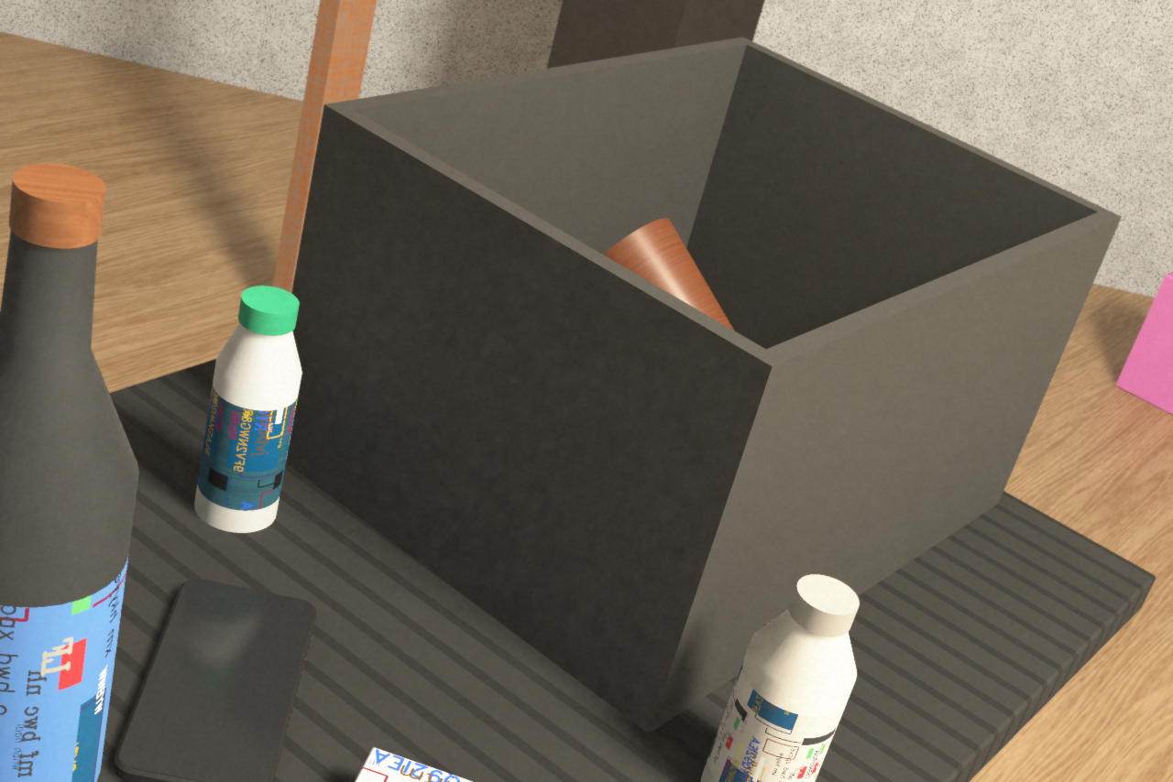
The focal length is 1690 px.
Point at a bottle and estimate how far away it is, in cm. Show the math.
Position in the image: (250, 415)
Opposite edges: (232, 531), (271, 287)
Apparent size = sqrt((271 - 232)**2 + (531 - 287)**2) = 247 px
Real size ~ 13.9 cm
Distance = focal length * real size / apparent size = 1690 * 13.9 / 247 = 95.1 cm
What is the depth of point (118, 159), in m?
3.041
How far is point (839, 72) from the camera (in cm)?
344.5
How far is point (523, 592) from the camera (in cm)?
89.8
